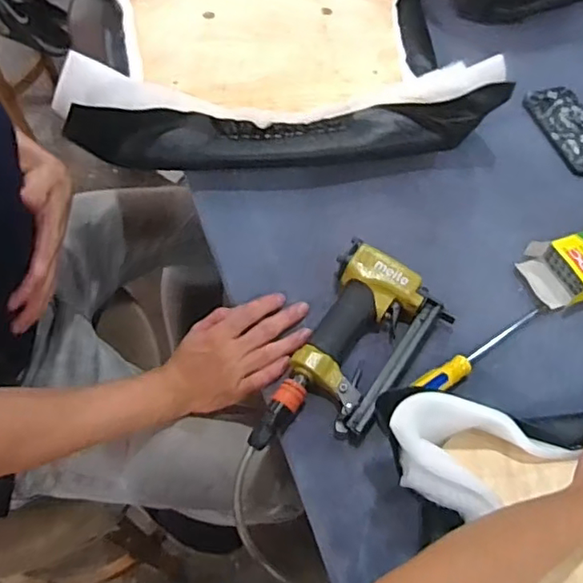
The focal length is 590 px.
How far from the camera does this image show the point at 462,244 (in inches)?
29.79

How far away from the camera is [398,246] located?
0.761 metres

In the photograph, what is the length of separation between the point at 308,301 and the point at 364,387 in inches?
5.52

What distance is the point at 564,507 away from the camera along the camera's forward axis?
0.433m

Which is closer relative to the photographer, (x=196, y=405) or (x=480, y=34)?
(x=196, y=405)

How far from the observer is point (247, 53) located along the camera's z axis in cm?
87.2

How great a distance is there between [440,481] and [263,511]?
0.847 ft

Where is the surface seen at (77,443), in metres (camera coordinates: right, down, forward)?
(-0.206, 0.149, 0.584)

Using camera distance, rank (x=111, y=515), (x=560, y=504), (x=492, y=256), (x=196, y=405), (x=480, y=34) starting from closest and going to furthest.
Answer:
(x=560, y=504) → (x=196, y=405) → (x=492, y=256) → (x=111, y=515) → (x=480, y=34)

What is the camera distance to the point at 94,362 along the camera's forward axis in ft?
2.461

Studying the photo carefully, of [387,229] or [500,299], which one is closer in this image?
[500,299]

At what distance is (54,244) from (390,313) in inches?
15.19

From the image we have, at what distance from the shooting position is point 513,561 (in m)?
0.370

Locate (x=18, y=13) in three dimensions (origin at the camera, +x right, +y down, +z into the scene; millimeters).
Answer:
(-766, -782, 1801)

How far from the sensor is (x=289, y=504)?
0.667 meters

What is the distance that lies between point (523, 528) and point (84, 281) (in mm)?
680

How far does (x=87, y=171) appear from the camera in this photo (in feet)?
6.496

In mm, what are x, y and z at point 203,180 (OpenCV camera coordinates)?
(-110, -140, 779)

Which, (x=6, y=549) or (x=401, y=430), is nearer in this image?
(x=401, y=430)

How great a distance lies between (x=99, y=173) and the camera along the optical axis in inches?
77.86

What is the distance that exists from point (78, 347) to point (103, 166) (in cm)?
135.5

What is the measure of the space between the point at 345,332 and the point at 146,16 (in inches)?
23.39

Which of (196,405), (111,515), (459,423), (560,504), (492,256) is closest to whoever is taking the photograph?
(560,504)
